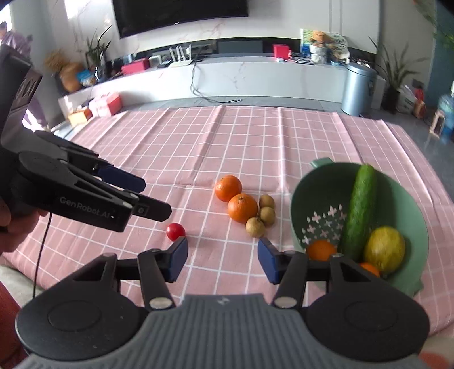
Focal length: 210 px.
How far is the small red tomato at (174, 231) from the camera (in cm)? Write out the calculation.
Real span ≈ 2.6 cm
Edge pixels: (166, 235), (183, 227)
Span in pixels = √((183 - 166)² + (235 - 227)²) = 19 px
Distance from the camera = focal length · real span / span in pixels = 210 · 2.6 / 19 = 28.7 cm
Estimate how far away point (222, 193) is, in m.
0.325
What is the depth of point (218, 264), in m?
0.271
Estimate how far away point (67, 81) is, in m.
1.639
